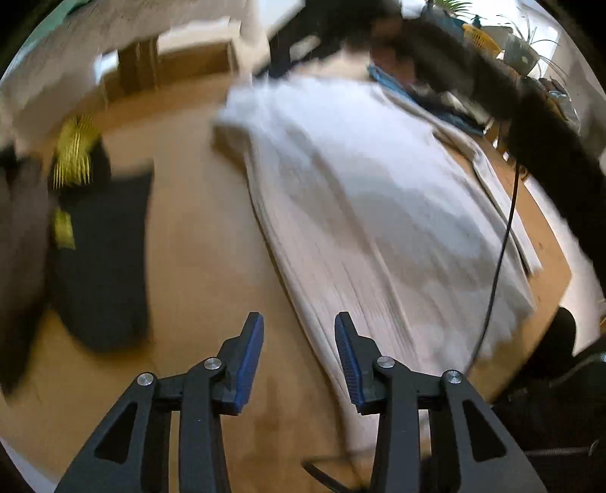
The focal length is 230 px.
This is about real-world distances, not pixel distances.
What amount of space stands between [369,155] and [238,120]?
19.1 cm

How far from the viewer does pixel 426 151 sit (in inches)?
12.74

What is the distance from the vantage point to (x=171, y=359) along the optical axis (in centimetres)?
14.5

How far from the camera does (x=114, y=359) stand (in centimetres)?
13.1

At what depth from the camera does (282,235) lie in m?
0.21

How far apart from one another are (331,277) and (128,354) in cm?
18.0

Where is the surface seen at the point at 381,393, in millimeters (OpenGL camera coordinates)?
(27, -46, -65)

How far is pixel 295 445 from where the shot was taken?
0.13m

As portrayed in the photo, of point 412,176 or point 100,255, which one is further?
point 412,176

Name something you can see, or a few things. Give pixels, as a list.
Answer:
- black cable (506,235)

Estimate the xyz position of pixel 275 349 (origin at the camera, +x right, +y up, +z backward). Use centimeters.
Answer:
(-1.8, -6.8, -16.3)

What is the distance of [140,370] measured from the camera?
0.434ft

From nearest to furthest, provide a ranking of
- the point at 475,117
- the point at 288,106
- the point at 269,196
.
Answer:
the point at 269,196 → the point at 288,106 → the point at 475,117

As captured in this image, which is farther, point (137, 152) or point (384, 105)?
point (384, 105)

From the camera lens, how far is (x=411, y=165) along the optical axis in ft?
0.95

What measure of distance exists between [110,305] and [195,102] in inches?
14.30

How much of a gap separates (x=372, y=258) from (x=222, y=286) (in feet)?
0.43

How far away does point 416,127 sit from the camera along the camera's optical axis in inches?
14.50
